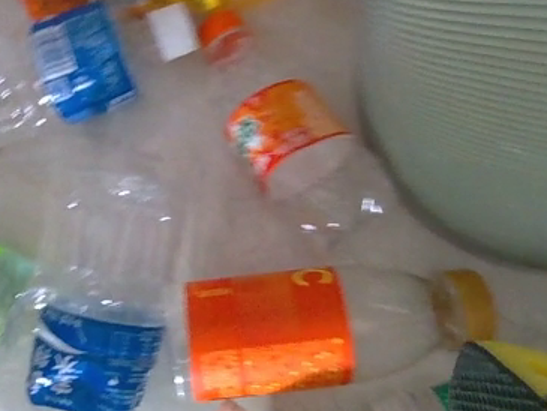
### Going 30 cm along the direction the fingers point: short of the bottle at column 276, row 332 still? Answer yes or no.
no

### Before grasping the bottle at column 276, row 332, does the gripper need to go left? Answer yes or no.
no

